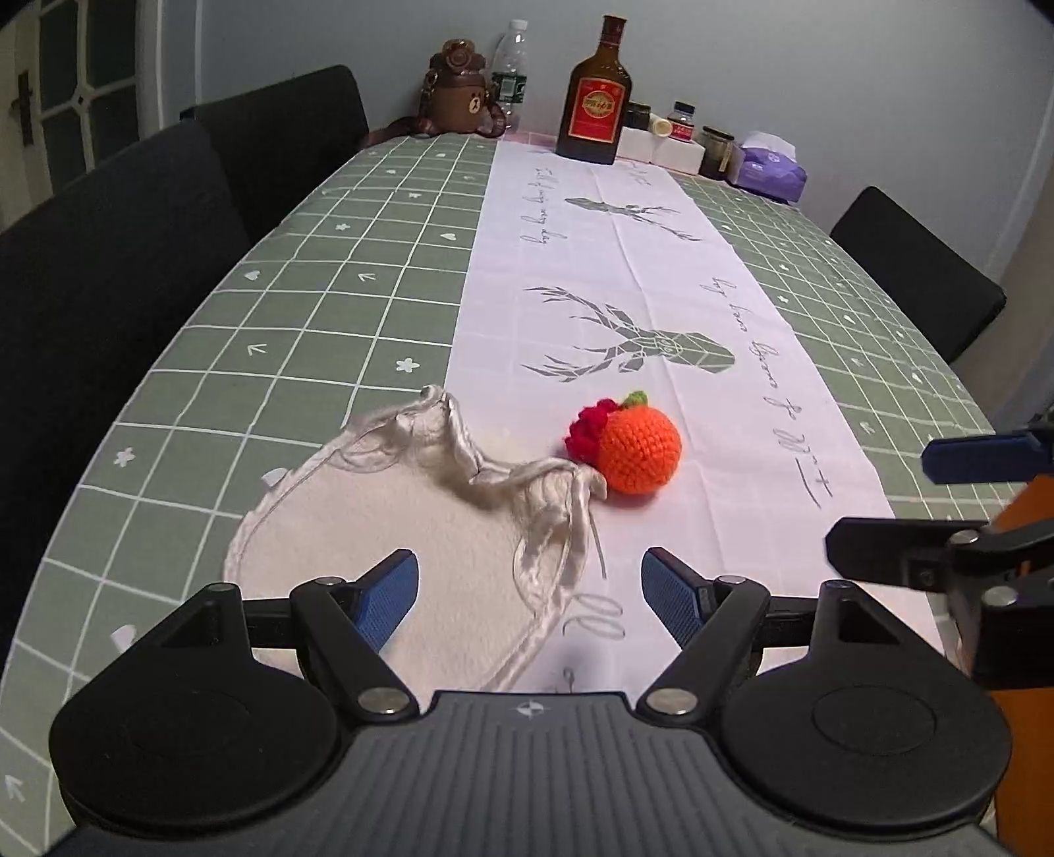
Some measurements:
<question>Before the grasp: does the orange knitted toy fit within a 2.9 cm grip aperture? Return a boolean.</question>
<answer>false</answer>
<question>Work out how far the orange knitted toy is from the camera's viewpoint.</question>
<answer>about 21.9 cm</answer>
